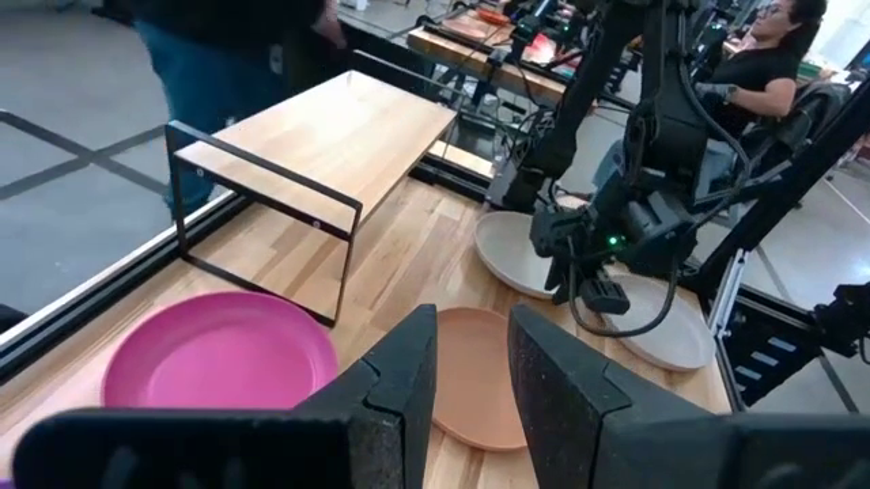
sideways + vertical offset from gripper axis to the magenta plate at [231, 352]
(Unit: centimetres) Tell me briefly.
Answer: Shift 22.0 cm to the left and 19.6 cm down.
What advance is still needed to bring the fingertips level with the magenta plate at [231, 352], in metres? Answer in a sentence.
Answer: Along the gripper's pointing direction, the magenta plate at [231, 352] lies ahead of the fingertips by 0.284 m.
